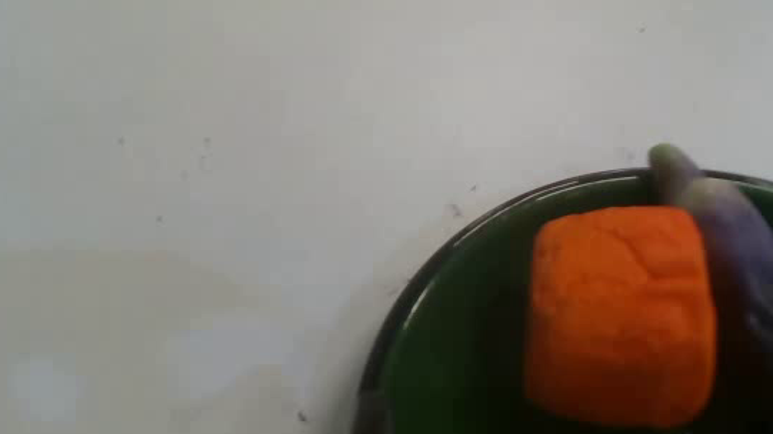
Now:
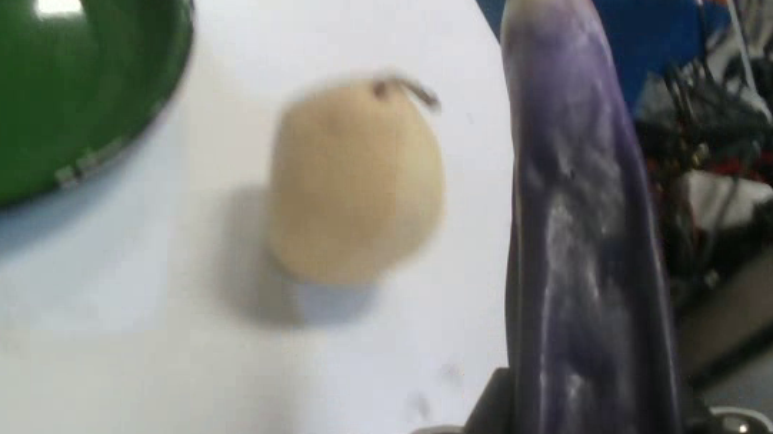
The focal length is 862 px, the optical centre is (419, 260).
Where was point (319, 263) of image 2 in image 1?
out of view
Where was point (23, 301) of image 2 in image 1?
out of view
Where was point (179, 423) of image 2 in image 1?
out of view
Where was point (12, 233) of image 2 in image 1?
out of view
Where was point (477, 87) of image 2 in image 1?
out of view
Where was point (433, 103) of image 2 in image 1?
out of view
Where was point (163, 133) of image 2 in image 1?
out of view
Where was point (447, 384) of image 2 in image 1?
out of view
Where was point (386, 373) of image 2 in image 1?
out of view
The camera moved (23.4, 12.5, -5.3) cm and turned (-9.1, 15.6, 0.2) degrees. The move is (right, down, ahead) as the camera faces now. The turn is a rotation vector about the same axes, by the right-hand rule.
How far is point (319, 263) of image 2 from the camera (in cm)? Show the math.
In image 1: out of view, so can't triangulate
Depth by eye ≈ 32.0 cm
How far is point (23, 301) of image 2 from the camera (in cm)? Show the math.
In image 1: out of view, so can't triangulate
Depth by eye ≈ 30.4 cm
